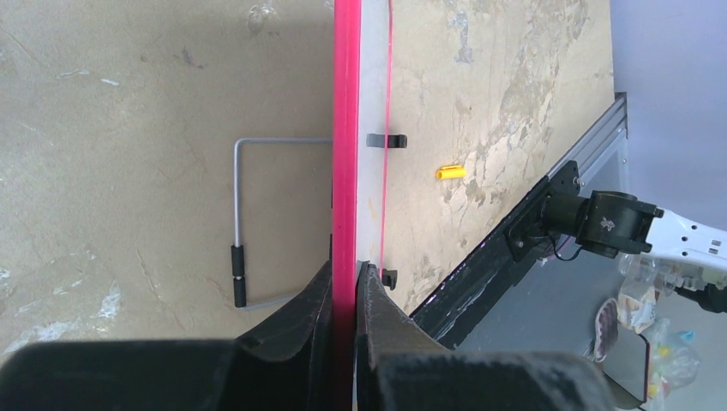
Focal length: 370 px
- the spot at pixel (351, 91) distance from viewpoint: 90 millimetres
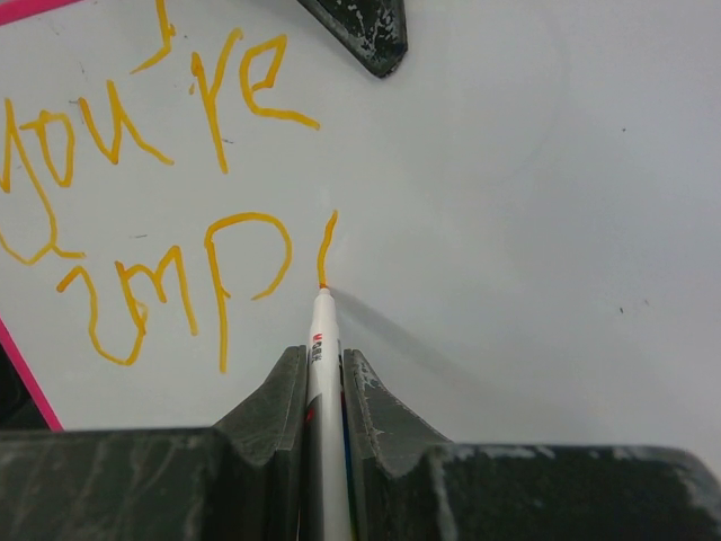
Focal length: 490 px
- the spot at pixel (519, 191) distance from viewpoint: 163 millimetres
